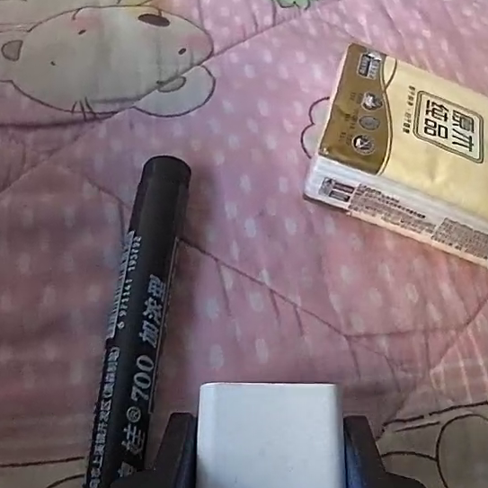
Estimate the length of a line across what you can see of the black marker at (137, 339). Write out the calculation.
Physical size ≈ 1.3 cm
Opposite edges: (106, 334), (161, 343)
Apparent size = √((161 − 106)² + (343 − 334)²) = 56 px
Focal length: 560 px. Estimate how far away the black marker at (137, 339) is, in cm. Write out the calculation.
Distance = focal length × physical size ÷ apparent size = 560 × 1.3 ÷ 56 = 13.0 cm
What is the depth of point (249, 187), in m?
0.16
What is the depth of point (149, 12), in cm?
18.5
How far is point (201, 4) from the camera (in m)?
0.19
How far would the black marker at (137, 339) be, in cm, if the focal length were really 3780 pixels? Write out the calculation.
Distance = focal length × physical size ÷ apparent size = 3780 × 1.3 ÷ 56 = 87.8 cm
